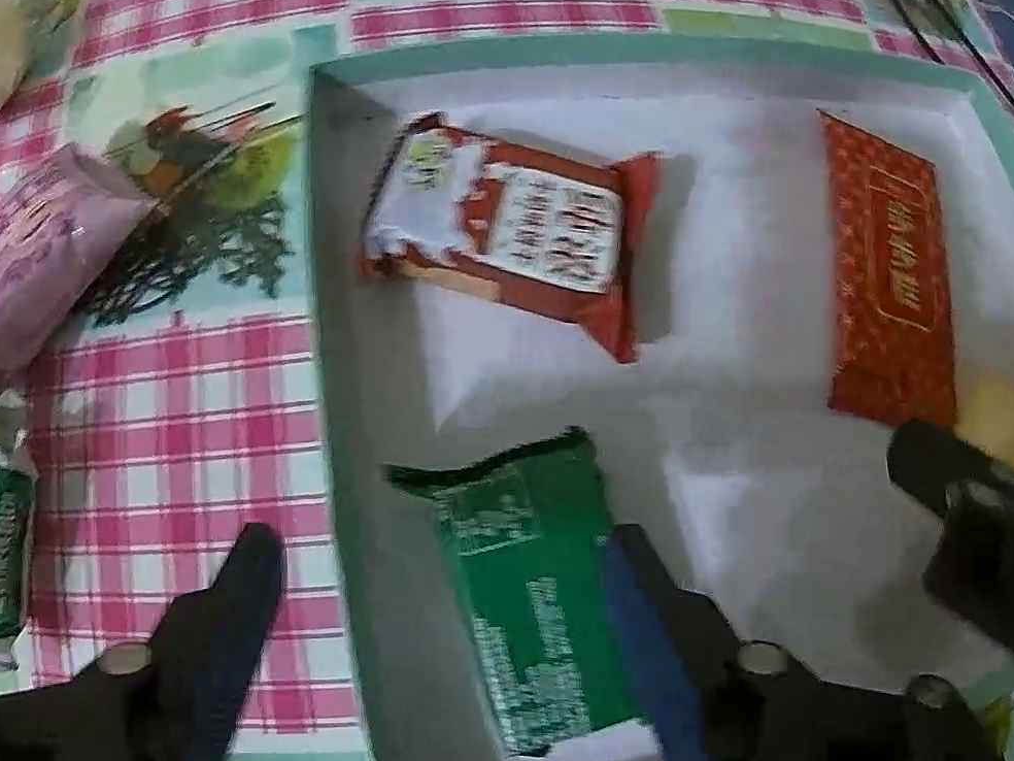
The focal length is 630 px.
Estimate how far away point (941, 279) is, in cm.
17.5
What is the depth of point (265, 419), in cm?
18.0
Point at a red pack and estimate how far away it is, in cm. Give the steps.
Location: (501, 221)
Edges: (369, 207), (632, 256)
Apparent size = sqrt((632 - 369)^2 + (256 - 207)^2) = 268 px
True size: about 7.2 cm
Distance = focal length * true size / apparent size = 630 * 7.2 / 268 = 16.9 cm
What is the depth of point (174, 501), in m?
0.17
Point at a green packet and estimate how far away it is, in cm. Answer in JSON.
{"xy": [524, 523], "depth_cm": 14.3}
